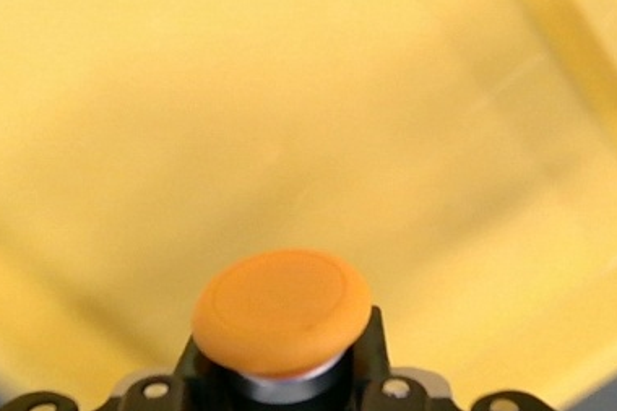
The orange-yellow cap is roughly 3.7 centimeters across.
